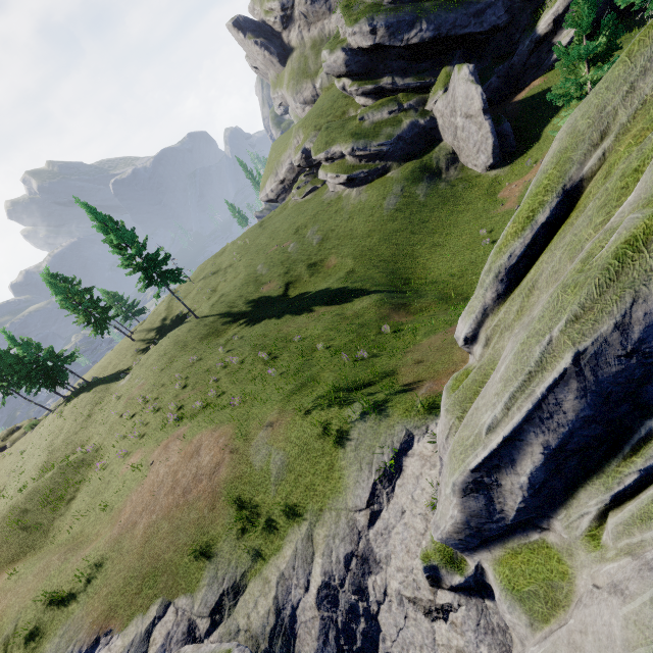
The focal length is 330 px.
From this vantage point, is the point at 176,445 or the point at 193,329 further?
the point at 193,329

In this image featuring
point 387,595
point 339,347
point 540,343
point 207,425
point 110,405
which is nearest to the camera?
point 540,343

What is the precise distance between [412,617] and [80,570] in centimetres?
1563

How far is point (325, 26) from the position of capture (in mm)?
54938

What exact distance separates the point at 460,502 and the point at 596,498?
6.69ft

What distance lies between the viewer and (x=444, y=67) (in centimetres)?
3369

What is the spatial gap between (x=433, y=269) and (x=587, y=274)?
24746 millimetres

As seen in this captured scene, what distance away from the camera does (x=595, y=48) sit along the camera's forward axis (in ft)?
51.3

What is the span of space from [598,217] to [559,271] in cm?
80

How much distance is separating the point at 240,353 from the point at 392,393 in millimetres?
16749

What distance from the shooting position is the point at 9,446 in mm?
44656

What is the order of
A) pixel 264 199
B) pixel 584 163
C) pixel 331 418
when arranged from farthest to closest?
1. pixel 264 199
2. pixel 331 418
3. pixel 584 163

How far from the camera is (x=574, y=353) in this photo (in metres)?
3.98

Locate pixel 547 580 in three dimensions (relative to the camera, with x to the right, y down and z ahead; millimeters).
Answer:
(3650, 4189, 5395)

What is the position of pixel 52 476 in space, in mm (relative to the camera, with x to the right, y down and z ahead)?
(-20531, 11279, 24469)

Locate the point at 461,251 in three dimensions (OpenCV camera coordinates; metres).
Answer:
(11.10, -6.16, 26.81)

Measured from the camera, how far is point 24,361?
38062 millimetres

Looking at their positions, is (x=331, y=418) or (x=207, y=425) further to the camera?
(x=207, y=425)

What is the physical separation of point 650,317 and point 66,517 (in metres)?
29.6

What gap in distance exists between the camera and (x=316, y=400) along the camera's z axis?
48.9 feet

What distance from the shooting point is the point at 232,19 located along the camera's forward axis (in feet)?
203

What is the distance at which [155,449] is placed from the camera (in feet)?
64.9
